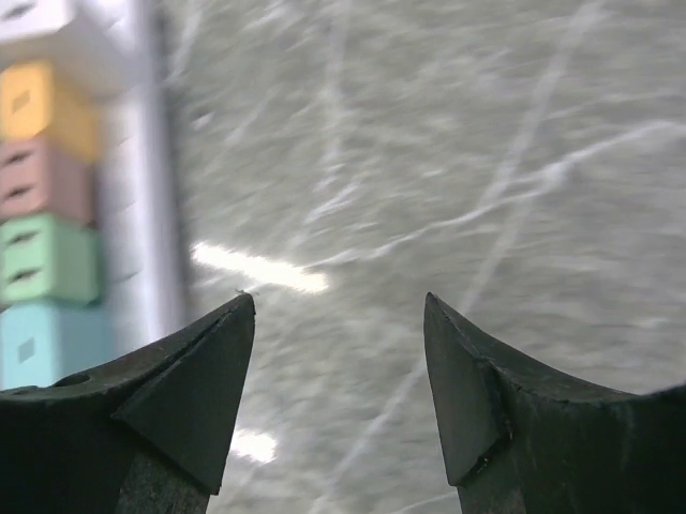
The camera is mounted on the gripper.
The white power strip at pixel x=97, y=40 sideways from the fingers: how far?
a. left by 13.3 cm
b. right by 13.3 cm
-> a
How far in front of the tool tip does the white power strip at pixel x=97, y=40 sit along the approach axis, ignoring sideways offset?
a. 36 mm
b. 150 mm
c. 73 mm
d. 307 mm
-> b
